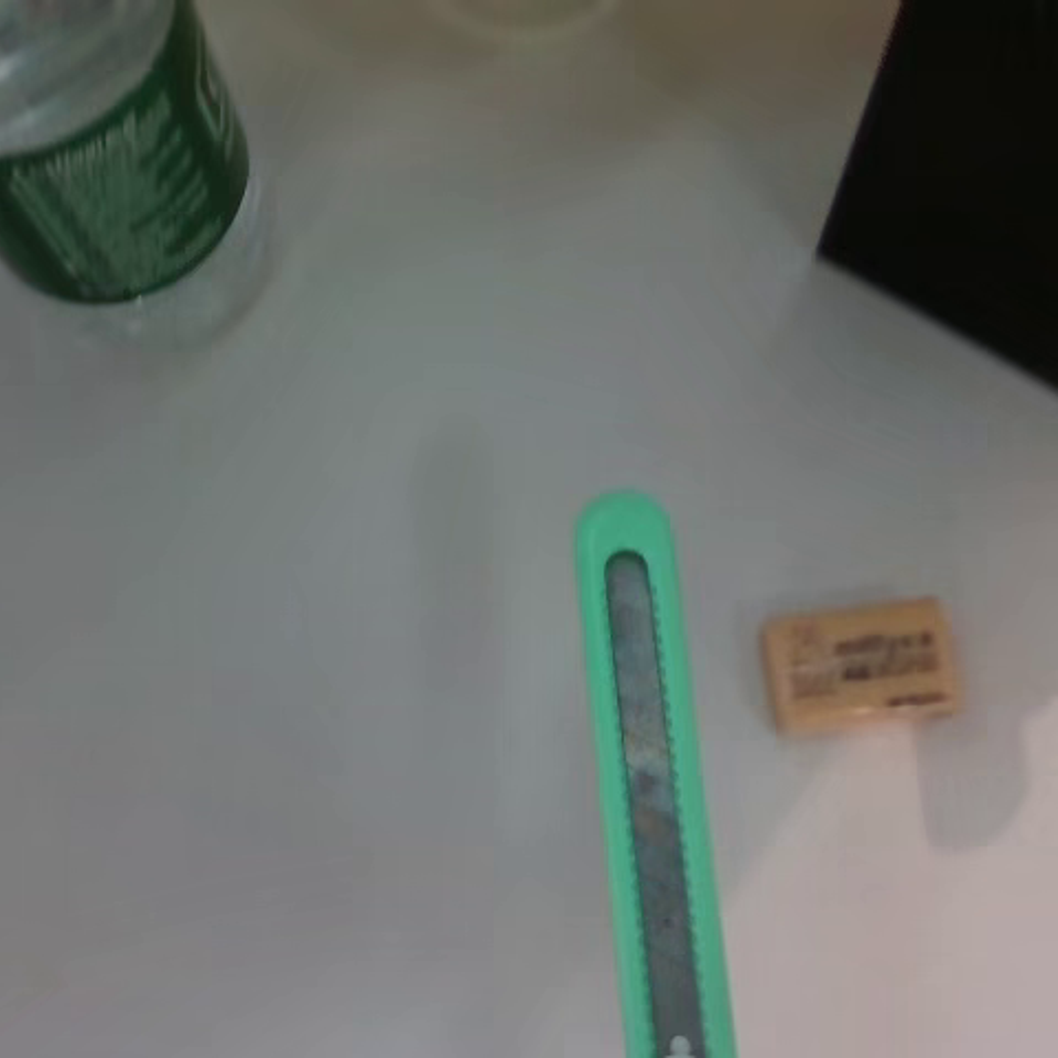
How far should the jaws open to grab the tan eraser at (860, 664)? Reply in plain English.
The tan eraser at (860, 664) is roughly 2.2 centimetres across.

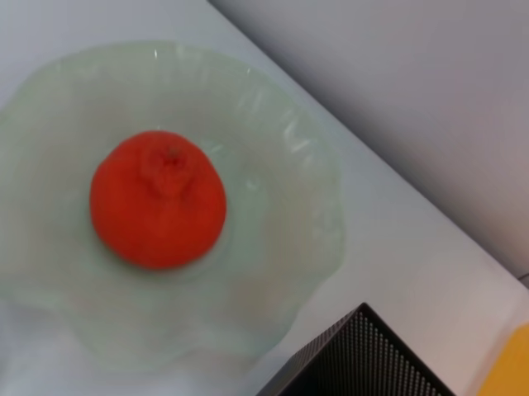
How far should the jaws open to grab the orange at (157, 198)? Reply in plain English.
The orange at (157, 198) is roughly 8.4 centimetres across.

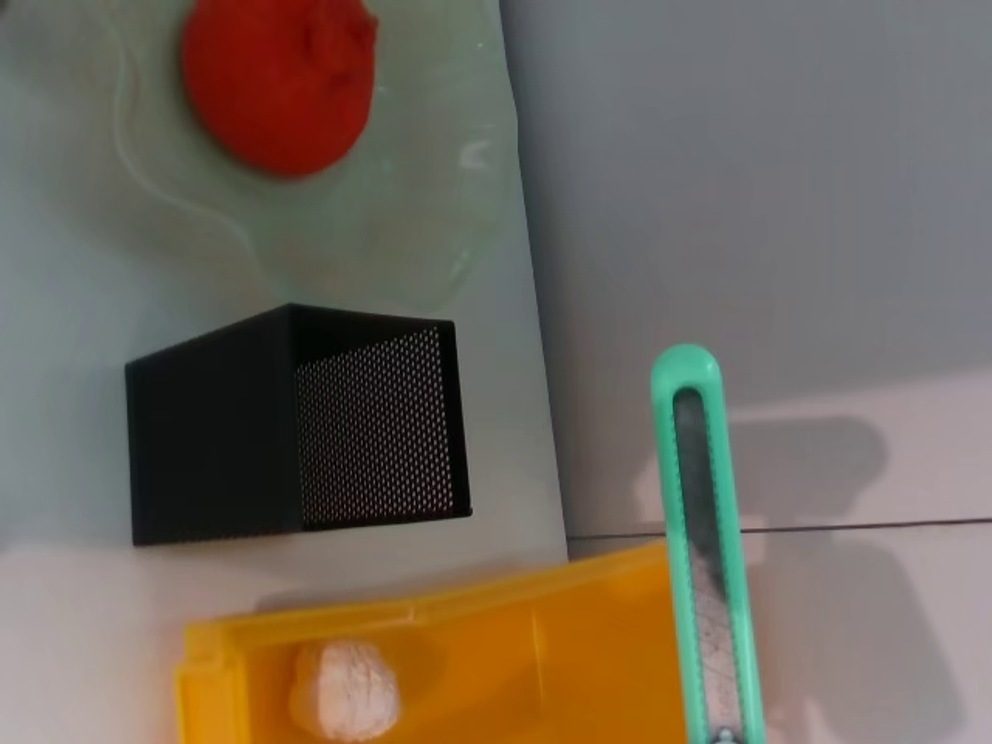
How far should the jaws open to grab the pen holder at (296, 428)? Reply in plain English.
The pen holder at (296, 428) is roughly 6.9 centimetres across.

